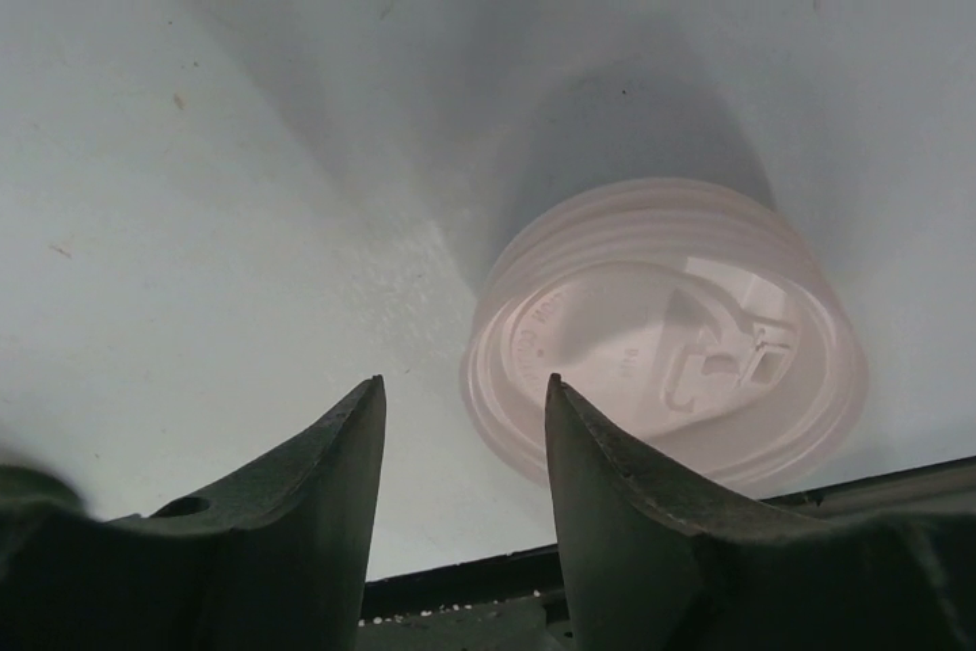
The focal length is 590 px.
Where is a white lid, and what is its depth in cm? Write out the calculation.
Position in the image: (658, 297)
Edges: (474, 321), (856, 344)
Span in the image = √((856 - 474)² + (344 - 321)²) = 383 px
Actual span ≈ 9.4 cm
Depth = focal length × actual span / span in the image = 590 × 9.4 / 383 = 14.5 cm
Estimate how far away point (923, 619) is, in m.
0.031
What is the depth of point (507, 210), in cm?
16.2
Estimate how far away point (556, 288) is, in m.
0.151
